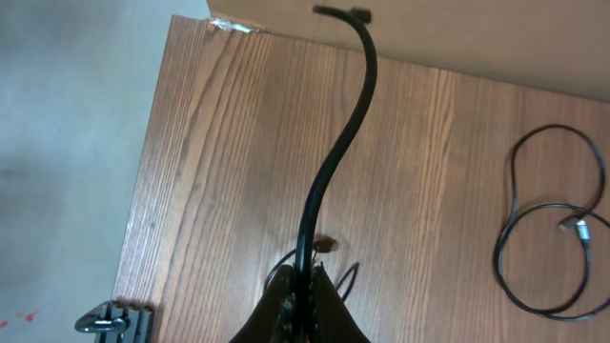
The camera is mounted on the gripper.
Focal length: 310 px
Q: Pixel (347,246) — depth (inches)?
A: I'd estimate 17.0 in.
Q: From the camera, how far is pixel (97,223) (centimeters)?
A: Looks like 120.4 cm.
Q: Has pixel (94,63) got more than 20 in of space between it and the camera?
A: Yes
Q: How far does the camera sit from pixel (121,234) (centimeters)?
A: Around 120.3 cm.
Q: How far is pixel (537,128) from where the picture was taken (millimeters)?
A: The depth is 473 mm.
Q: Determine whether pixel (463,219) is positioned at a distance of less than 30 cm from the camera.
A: No
